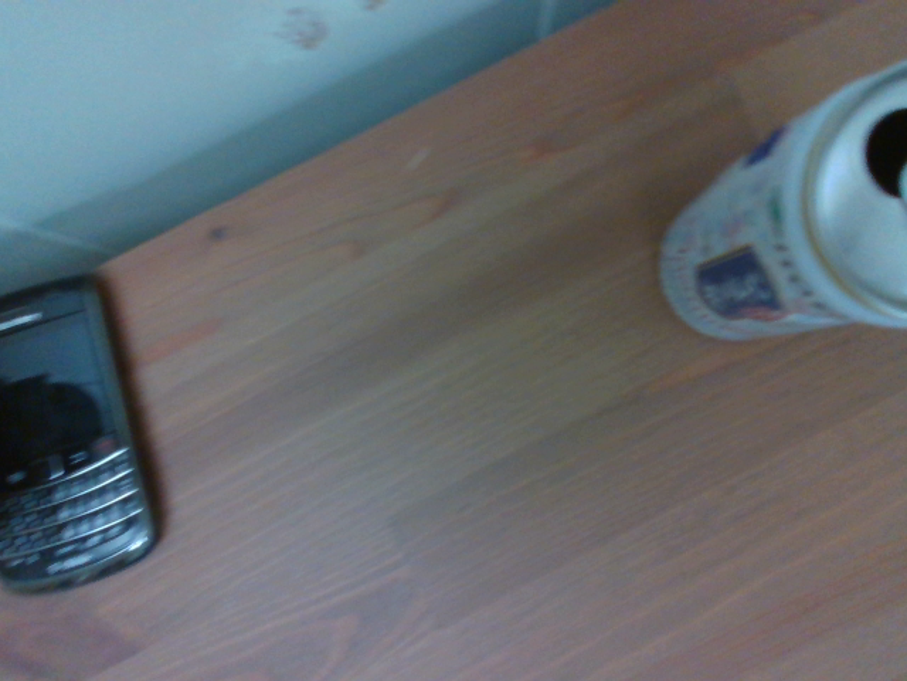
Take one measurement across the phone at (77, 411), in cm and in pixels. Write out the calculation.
True span: about 12.3 cm
Edges: (77, 280), (77, 585)
Apparent span = 585 - 280 = 305 px
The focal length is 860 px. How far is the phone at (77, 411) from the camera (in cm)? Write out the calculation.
Distance = focal length * true span / apparent span = 860 * 12.3 / 305 = 34.7 cm
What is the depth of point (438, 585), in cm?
34.6
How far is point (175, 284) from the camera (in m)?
0.35
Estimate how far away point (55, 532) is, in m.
0.35
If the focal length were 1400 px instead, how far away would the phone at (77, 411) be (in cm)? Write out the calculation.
Distance = focal length * true span / apparent span = 1400 * 12.3 / 305 = 56.5 cm
